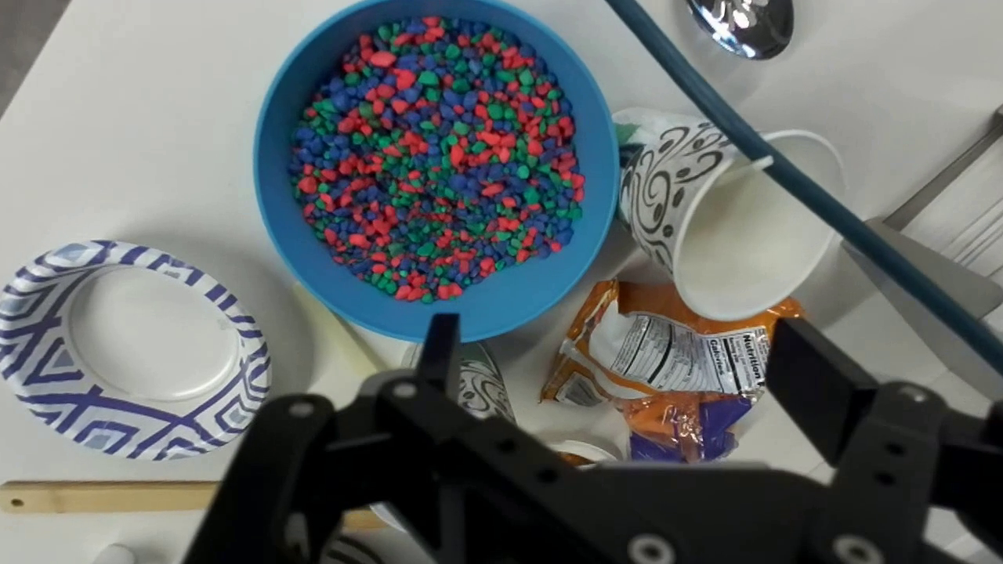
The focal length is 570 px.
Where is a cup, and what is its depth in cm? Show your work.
Position in the image: (715, 220)
Opposite edges: (623, 110), (785, 297)
Span in the image = sqrt((785 - 623)^2 + (297 - 110)^2) = 247 px
Real span ≈ 12.7 cm
Distance from the camera = focal length * real span / span in the image = 570 * 12.7 / 247 = 29.3 cm
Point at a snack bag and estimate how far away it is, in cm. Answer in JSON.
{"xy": [663, 361], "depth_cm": 33.4}
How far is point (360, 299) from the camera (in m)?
0.31
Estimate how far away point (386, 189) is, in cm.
31.6
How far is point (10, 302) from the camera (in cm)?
31.7
